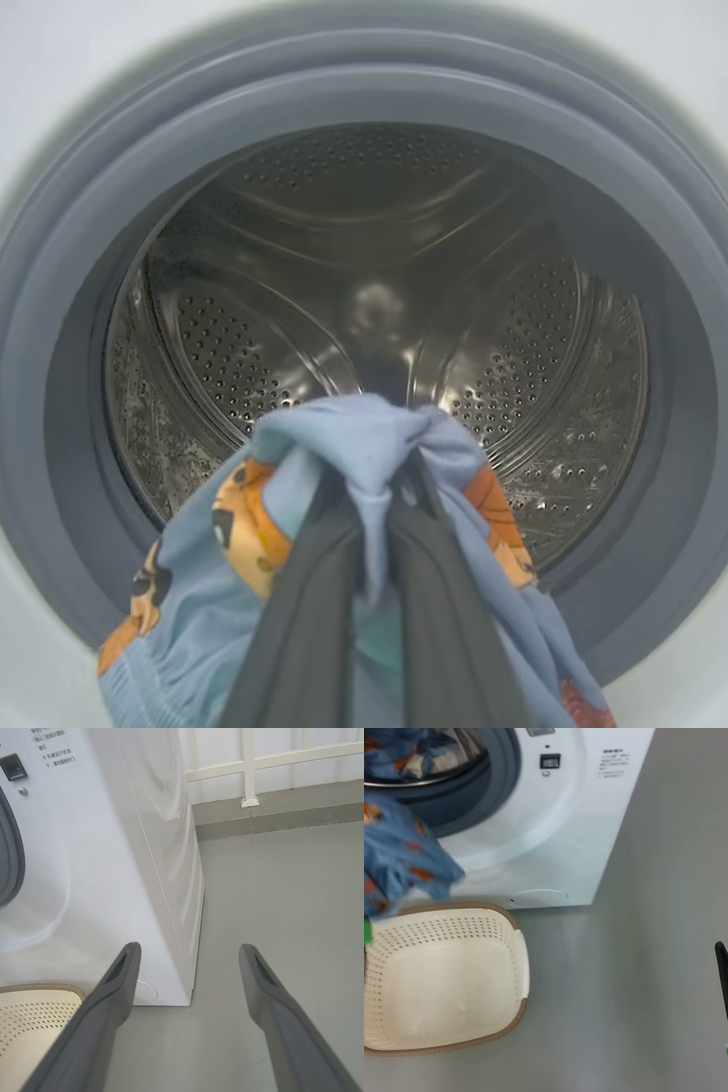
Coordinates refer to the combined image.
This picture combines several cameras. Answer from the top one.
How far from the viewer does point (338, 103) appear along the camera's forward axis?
0.156 meters

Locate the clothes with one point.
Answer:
(185, 597)

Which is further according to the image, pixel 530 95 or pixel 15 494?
pixel 15 494

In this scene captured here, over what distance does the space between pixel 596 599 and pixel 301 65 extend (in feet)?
0.887

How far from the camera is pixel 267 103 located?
15.6 cm

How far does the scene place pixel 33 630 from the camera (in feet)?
0.715

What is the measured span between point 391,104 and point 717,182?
0.369 ft

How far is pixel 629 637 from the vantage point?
224 millimetres

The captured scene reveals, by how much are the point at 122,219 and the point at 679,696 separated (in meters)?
0.311

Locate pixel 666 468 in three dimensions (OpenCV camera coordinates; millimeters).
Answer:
(139, 48, 222)

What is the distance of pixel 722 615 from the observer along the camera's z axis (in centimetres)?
20.8

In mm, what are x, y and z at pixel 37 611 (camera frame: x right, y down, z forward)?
(-140, 106, 216)

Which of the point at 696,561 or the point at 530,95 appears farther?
the point at 696,561

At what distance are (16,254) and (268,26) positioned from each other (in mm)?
115

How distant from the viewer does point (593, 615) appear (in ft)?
0.799

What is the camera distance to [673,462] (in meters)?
0.218

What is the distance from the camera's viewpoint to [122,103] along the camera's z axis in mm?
156
